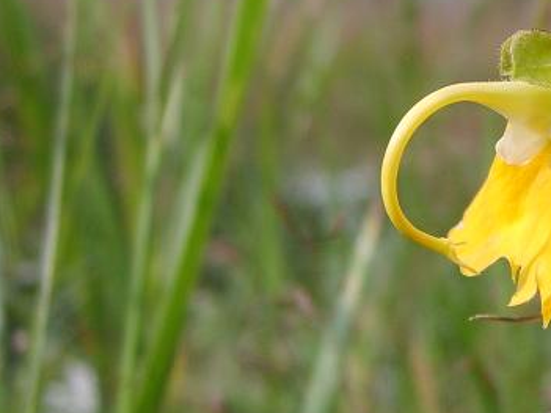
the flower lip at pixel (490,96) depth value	0.143 m
